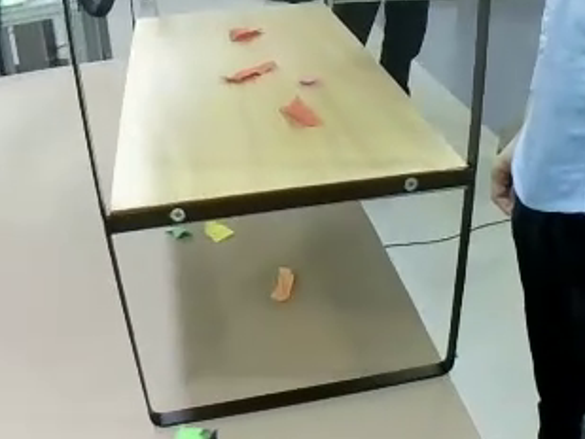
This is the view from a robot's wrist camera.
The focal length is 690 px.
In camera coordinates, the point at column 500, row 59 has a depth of 2871 mm.
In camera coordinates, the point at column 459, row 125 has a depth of 2902 mm.
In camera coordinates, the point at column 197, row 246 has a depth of 610 mm.
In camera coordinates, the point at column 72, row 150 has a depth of 802 mm.
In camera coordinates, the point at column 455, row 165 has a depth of 375 mm.
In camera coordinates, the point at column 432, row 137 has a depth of 408 mm.
